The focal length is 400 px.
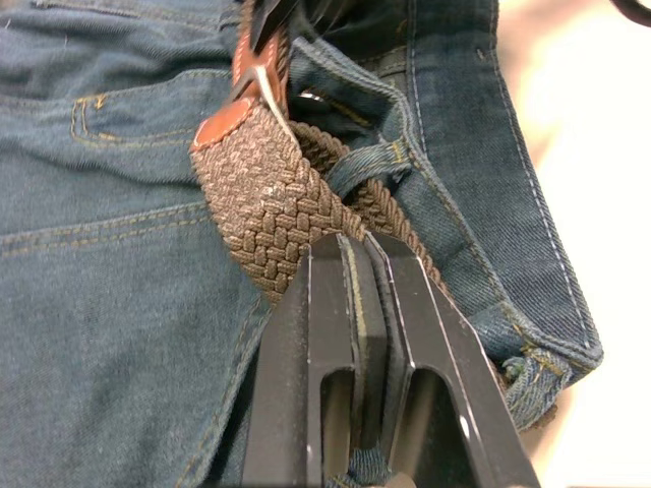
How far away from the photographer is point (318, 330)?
62 mm

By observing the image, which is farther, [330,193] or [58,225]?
[58,225]

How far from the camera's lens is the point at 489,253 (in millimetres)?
139

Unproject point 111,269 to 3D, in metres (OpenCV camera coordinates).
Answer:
(-0.089, 0.012, 0.169)

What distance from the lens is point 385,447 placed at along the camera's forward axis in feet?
0.22

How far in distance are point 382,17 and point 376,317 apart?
0.17 metres

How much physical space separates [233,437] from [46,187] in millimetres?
149

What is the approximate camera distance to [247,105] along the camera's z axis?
0.404 feet

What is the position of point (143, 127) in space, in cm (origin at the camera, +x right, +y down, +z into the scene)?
(-8.8, -5.5, 19.5)

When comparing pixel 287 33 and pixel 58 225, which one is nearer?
pixel 287 33

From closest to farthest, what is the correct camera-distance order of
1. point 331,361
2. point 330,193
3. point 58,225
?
point 331,361 → point 330,193 → point 58,225

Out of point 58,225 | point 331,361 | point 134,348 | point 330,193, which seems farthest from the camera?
point 58,225

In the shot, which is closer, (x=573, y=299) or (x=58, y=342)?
(x=573, y=299)

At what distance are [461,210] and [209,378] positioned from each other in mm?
111

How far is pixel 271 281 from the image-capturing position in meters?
0.10

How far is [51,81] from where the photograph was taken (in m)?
0.22

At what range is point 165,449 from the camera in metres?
0.14

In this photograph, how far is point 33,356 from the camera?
0.511ft

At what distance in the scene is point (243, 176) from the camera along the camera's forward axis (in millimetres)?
110

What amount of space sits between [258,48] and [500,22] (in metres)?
0.14

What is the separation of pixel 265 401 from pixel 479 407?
1.15 inches

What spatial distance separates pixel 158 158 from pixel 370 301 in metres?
0.15

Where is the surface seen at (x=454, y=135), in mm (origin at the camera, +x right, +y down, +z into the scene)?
(54, -44, 168)
